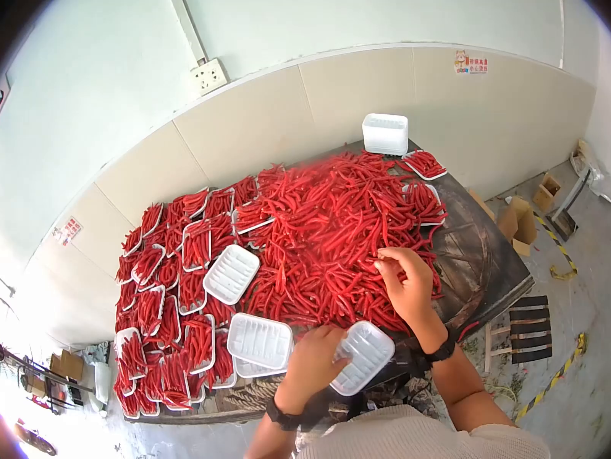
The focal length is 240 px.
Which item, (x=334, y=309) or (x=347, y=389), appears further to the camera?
(x=334, y=309)

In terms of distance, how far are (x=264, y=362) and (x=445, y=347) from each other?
339 mm

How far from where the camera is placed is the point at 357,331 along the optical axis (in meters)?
0.407

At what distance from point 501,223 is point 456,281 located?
1195mm

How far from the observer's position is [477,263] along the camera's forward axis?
41.7 centimetres

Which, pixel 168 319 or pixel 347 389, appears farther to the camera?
pixel 168 319

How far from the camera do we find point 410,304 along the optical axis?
0.299 m

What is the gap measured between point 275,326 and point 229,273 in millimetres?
174

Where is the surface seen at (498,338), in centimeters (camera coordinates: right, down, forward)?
(104.7, 58.1, 85.2)

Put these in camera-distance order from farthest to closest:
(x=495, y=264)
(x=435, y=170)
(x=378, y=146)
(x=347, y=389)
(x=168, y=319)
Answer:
1. (x=378, y=146)
2. (x=435, y=170)
3. (x=168, y=319)
4. (x=495, y=264)
5. (x=347, y=389)

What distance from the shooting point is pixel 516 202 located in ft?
3.206

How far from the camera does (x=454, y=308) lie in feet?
1.258

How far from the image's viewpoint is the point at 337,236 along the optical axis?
1.600 ft

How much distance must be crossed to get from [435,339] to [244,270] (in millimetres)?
435

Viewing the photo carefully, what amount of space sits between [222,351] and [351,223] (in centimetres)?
38.5

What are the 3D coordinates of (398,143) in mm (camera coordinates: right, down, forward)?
(280, -267, 648)

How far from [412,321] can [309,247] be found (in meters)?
0.277

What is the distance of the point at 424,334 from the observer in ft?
0.963

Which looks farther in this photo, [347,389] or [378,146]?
[378,146]

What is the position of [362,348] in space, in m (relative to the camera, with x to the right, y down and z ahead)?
(0.105, 0.222, 0.388)

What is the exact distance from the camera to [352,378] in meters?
0.354

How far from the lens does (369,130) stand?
644mm

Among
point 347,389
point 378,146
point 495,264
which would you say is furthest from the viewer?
point 378,146
